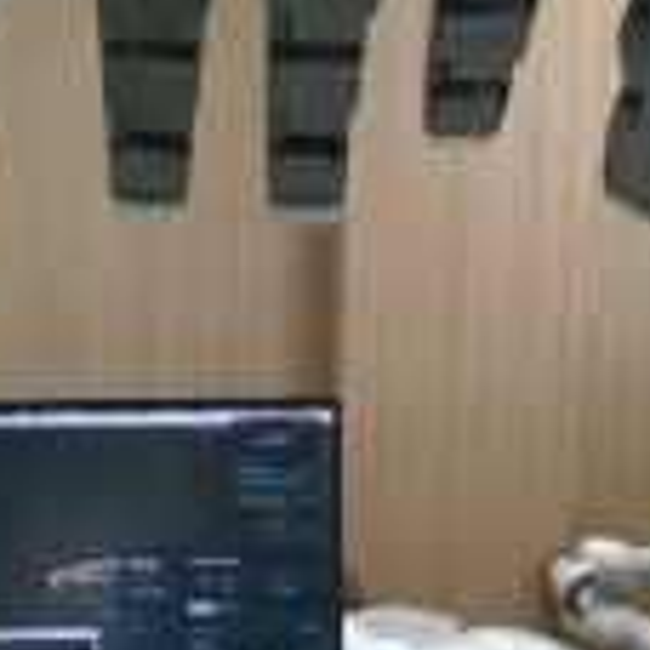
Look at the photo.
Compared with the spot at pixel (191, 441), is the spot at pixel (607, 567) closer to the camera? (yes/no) no
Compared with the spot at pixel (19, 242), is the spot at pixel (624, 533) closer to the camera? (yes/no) no
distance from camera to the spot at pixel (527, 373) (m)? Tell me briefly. Approximately 2.72m.
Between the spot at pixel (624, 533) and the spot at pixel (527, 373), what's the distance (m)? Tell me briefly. About 0.66m, straight-line.
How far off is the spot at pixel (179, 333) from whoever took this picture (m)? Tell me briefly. Close to 2.62m.
